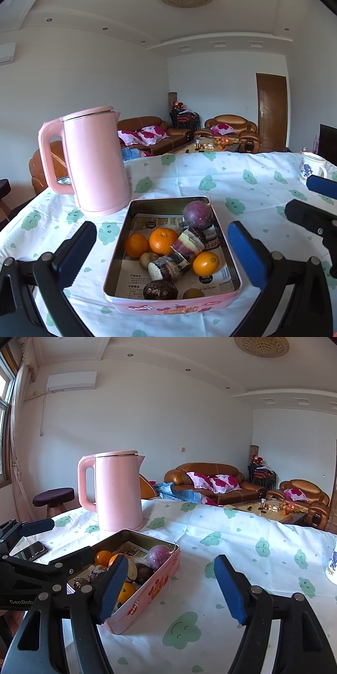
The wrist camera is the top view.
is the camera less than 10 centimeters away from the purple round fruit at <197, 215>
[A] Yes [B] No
[B] No
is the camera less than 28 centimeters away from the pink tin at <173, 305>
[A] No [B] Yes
[B] Yes
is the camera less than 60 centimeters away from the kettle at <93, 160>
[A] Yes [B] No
[A] Yes
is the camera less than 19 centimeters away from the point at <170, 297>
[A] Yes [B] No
[A] Yes
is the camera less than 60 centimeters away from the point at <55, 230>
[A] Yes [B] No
[A] Yes
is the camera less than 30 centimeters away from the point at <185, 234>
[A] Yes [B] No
[A] Yes
